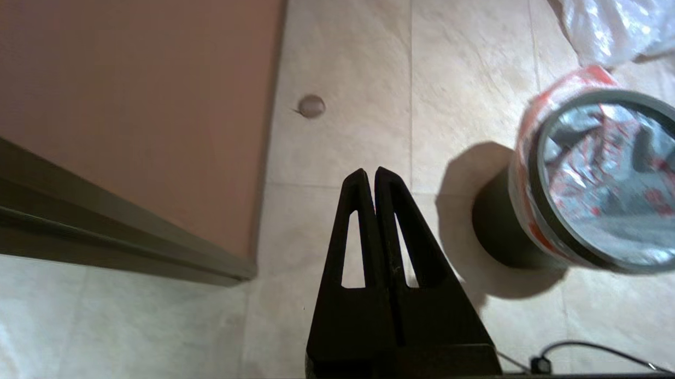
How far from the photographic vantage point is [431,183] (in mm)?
748

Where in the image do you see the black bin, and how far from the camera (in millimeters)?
(498,236), 626 millimeters

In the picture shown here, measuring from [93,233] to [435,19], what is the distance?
90.1cm

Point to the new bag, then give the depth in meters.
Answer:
(607, 175), 0.558 meters

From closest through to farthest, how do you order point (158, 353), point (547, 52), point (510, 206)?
point (510, 206)
point (158, 353)
point (547, 52)

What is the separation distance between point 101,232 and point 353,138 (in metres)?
0.604

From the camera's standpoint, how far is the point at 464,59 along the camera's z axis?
85.1 centimetres

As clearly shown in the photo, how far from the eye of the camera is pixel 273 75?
0.738 m

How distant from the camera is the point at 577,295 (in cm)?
68.9

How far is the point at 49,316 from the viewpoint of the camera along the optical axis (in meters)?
0.639

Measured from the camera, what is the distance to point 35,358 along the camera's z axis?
619mm

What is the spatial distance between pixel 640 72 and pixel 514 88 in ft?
1.057

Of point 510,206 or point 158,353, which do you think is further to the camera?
point 158,353

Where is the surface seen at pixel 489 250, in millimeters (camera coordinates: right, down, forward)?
(300, 122, 695)

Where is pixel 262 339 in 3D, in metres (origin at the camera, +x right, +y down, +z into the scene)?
(-0.138, 0.276, 0.645)

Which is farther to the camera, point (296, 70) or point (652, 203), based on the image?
point (296, 70)

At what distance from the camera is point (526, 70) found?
0.849m

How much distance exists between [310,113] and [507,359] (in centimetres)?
62.8

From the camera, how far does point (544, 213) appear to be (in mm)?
441
